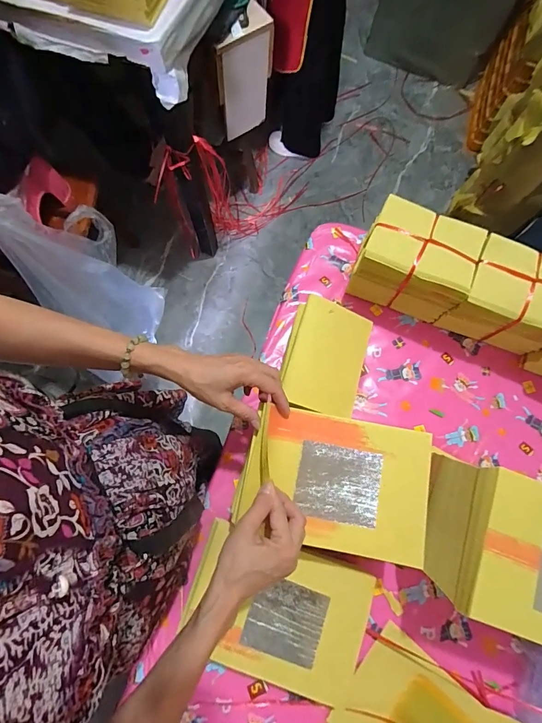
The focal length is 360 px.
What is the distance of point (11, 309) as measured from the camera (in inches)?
14.05

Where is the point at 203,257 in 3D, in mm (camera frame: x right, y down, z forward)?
(-282, -429, 1501)

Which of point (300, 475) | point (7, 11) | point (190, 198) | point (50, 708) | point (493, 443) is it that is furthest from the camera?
point (190, 198)

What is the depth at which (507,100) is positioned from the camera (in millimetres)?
1339

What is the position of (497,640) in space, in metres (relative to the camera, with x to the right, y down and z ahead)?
(0.345, 0.424, 0.550)

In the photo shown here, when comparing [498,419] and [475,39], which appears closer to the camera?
[498,419]

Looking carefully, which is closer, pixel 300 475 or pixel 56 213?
pixel 300 475

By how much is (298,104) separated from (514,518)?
1.552m

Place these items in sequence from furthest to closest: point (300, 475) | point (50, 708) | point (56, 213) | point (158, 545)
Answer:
point (56, 213)
point (300, 475)
point (158, 545)
point (50, 708)

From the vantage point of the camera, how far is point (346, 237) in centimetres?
69.2

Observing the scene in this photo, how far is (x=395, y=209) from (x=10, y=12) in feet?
2.966

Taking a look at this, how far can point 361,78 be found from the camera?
65.78 inches

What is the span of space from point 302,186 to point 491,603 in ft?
5.121

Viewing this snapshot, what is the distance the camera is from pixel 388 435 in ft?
1.571

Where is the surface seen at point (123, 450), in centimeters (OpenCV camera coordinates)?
(-16.7, 10.1, 40.9)

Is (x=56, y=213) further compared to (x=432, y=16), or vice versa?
(x=432, y=16)

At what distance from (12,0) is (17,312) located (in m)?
0.841

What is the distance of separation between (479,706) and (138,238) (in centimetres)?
154.4

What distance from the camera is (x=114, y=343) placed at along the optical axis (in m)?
0.394

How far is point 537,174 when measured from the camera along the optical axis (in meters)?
1.160

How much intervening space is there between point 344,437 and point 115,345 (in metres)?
0.302

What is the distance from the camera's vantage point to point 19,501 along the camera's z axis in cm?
21.2

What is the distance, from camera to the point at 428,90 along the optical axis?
1668 mm
